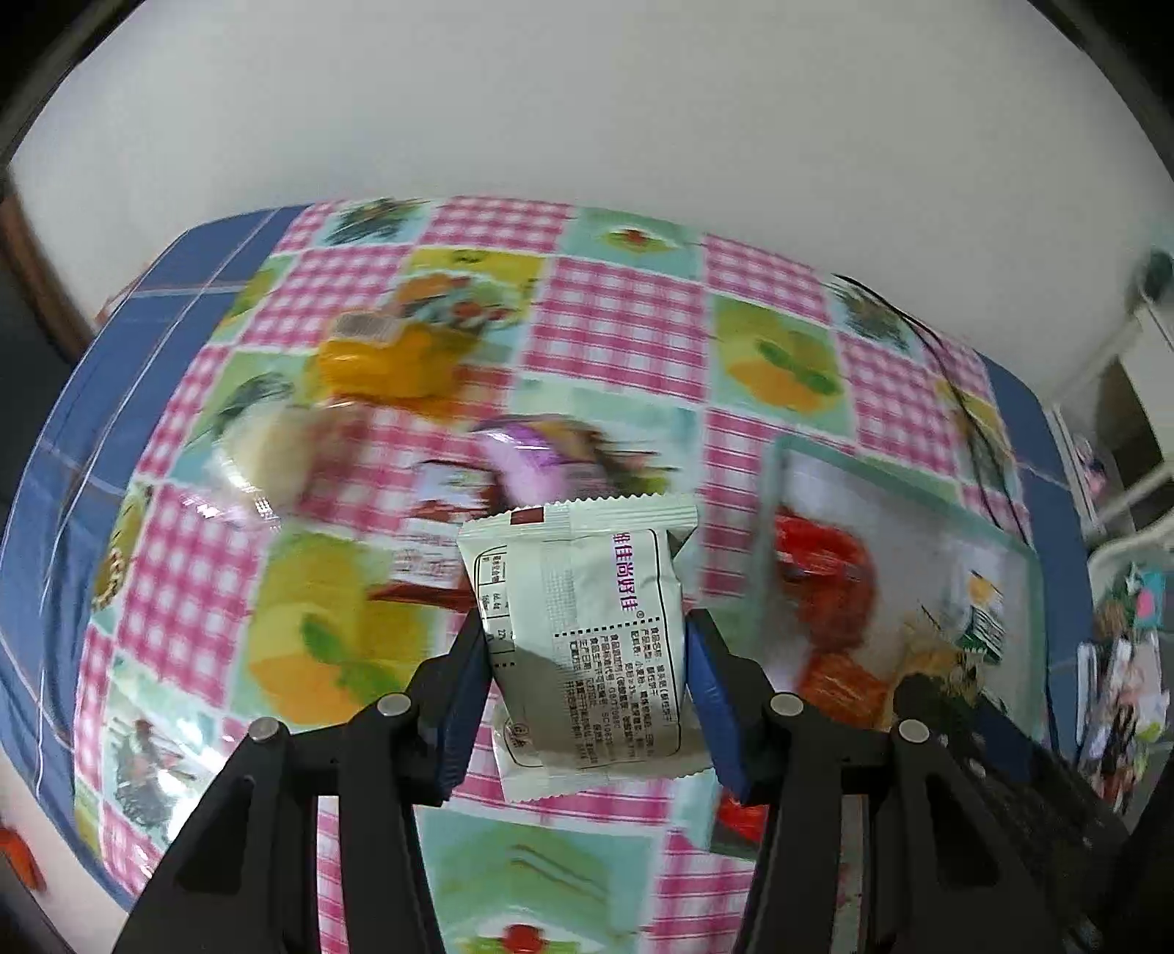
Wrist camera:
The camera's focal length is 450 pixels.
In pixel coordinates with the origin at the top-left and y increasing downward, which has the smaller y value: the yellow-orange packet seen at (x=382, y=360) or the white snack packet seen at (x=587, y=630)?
the yellow-orange packet
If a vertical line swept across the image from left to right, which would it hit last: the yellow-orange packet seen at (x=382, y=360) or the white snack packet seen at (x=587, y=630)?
the white snack packet
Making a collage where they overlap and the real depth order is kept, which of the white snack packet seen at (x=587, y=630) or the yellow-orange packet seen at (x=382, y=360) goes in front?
the white snack packet
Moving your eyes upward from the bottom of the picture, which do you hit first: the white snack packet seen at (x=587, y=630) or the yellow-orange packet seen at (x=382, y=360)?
the white snack packet
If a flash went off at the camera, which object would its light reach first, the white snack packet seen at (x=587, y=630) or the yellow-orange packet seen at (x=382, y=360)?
the white snack packet
